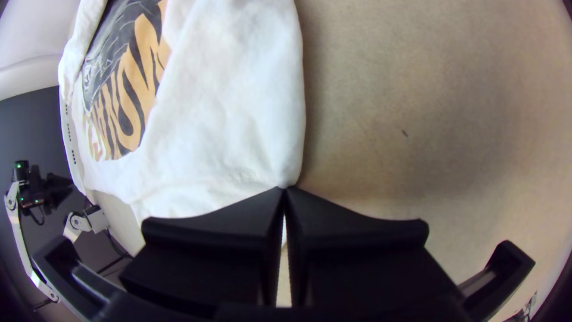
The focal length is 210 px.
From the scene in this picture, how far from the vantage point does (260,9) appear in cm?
9.1

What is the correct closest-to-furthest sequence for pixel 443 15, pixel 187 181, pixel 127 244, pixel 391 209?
1. pixel 443 15
2. pixel 391 209
3. pixel 187 181
4. pixel 127 244

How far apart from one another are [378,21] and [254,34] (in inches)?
2.45

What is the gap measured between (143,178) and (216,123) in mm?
114

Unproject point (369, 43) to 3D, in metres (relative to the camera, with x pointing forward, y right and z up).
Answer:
(0.080, 0.037, 0.042)

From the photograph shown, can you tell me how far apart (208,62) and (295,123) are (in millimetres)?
65

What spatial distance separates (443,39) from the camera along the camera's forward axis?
65 mm

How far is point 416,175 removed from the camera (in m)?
0.085

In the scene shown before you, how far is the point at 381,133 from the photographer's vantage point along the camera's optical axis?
8.8cm

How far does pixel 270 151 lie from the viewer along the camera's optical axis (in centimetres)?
10.6

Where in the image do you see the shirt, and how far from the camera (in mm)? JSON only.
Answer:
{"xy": [239, 137], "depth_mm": 112}

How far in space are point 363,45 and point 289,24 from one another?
36 millimetres

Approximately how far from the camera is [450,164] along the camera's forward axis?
7.7 centimetres

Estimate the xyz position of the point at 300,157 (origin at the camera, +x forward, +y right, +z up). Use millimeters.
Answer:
(103, 7, -10)

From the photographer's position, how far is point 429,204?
0.085 meters

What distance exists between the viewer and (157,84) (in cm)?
13.3

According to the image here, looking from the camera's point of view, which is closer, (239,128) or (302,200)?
(302,200)
